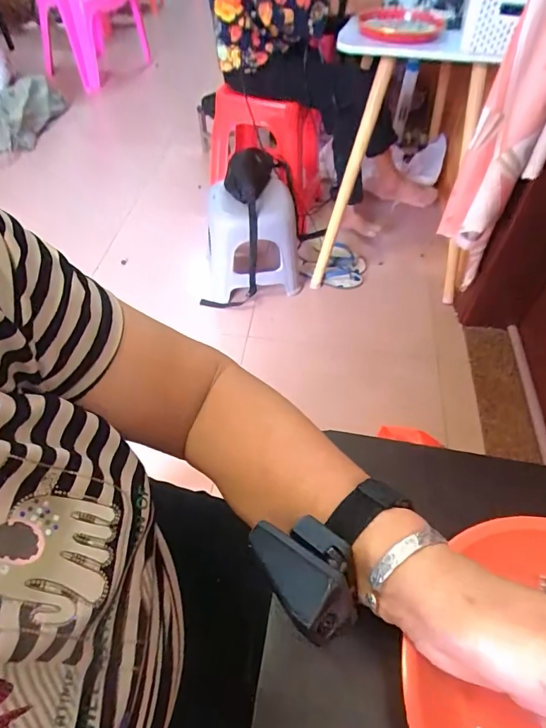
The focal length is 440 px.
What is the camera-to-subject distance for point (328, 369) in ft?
5.306

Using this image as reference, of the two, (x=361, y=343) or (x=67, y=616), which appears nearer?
(x=67, y=616)

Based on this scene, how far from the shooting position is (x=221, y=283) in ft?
4.949

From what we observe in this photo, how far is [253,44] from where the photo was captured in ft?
4.215

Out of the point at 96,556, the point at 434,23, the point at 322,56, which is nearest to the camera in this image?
the point at 96,556

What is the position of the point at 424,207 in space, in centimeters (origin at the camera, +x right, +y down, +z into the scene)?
(61.5, -63.5, 178.2)

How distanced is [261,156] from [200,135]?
0.925m

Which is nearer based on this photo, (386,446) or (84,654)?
(84,654)

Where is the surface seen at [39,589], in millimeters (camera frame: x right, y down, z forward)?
(-113, 109, 212)

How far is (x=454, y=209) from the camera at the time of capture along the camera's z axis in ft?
4.011

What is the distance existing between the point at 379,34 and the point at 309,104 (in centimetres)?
45.8

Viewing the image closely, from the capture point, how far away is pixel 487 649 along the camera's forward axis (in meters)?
0.189

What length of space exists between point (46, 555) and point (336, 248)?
1.652 meters

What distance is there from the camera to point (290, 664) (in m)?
0.346

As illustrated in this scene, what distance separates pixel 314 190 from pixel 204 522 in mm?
1706

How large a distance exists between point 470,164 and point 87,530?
50.68 inches

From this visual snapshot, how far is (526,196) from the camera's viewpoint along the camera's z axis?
3.584 ft

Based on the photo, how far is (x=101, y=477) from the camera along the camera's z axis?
0.840 ft

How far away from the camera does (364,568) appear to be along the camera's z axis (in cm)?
23.5

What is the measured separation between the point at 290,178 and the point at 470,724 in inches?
63.88

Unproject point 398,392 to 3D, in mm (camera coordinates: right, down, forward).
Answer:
(431, 98, 1501)

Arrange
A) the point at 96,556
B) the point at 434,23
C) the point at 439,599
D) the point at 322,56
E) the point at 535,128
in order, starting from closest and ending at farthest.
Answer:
the point at 439,599 < the point at 96,556 < the point at 535,128 < the point at 434,23 < the point at 322,56

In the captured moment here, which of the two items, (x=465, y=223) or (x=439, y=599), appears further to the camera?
(x=465, y=223)
